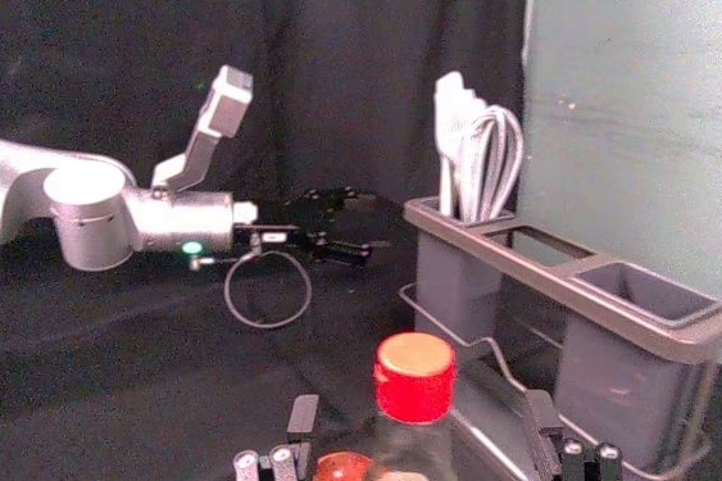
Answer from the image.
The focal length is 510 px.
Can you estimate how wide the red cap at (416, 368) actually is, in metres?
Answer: In reality, the red cap at (416, 368) is 0.030 m wide.
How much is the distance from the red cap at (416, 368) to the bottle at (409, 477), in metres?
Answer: distance from the red cap at (416, 368) to the bottle at (409, 477) is roughly 0.040 m
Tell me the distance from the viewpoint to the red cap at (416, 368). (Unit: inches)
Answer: The distance between the lens and the red cap at (416, 368) is 7.3 in.
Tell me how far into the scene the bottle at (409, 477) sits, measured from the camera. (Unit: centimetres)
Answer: From the viewpoint of this photo, the bottle at (409, 477) is 18.5 cm away.
